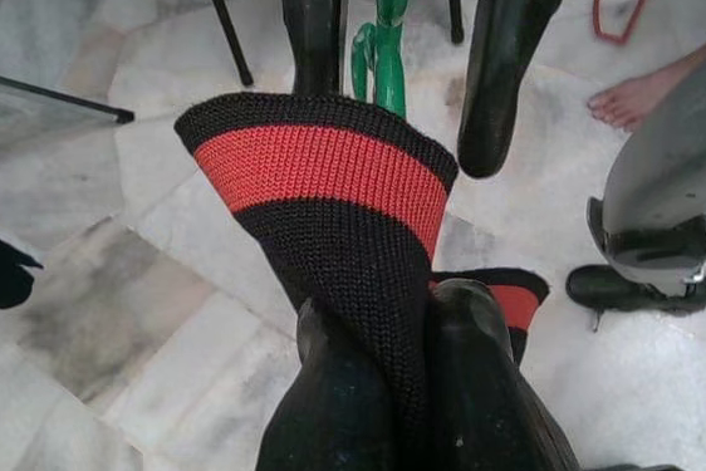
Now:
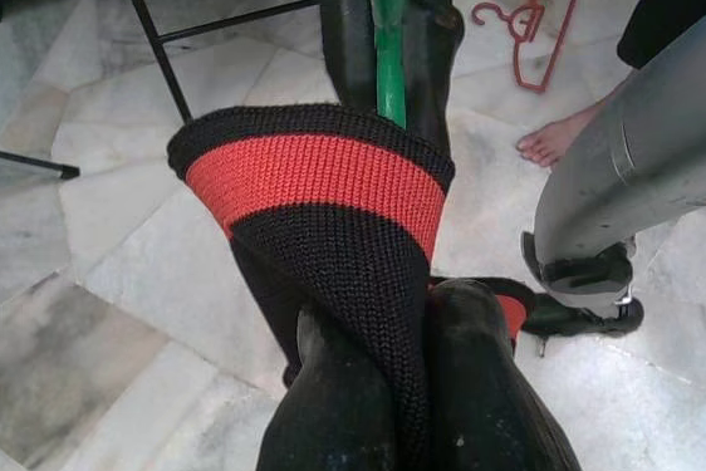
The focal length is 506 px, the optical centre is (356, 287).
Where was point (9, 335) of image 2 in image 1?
[66, 275]
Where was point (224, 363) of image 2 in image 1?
[267, 316]
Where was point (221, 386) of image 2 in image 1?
[264, 338]
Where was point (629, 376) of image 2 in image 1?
[690, 358]
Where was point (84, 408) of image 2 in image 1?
[134, 350]
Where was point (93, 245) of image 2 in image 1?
[146, 191]
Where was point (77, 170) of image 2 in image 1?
[132, 115]
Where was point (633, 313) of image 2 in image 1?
[702, 292]
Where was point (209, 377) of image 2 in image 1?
[252, 328]
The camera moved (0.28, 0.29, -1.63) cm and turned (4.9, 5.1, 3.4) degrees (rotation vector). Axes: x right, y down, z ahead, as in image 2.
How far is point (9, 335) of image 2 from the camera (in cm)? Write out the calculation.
Same point in image 1: (66, 275)
Lens distortion: small
Corrected for the turn = (66, 275) rotated by (-4.9, -5.1, -3.4) degrees = (3, 339)
Shift in x = 3 - 9 = -6 px, too small to triangulate
Estimated depth ≈ 90.5 cm
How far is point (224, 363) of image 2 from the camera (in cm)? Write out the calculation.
Same point in image 1: (267, 316)
Lens distortion: small
Corrected for the turn = (267, 316) rotated by (-4.9, -5.1, -3.4) degrees = (222, 368)
Shift in y = 368 - 363 = 5 px, too small to triangulate
Estimated depth ≈ 82.8 cm
